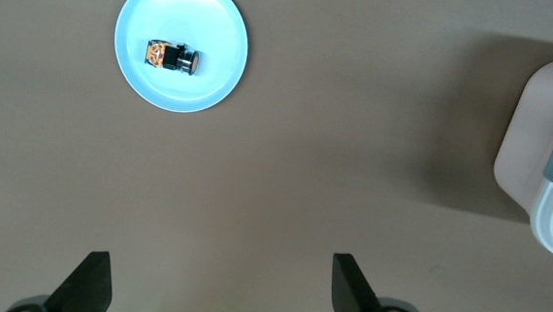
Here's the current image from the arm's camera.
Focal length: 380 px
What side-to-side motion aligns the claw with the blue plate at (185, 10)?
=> Best guess: 2.8 in left.
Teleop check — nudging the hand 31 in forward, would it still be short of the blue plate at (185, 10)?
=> Nope.
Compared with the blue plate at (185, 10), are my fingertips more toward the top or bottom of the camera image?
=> The fingertips are nearer the bottom of the camera image than the blue plate at (185, 10).
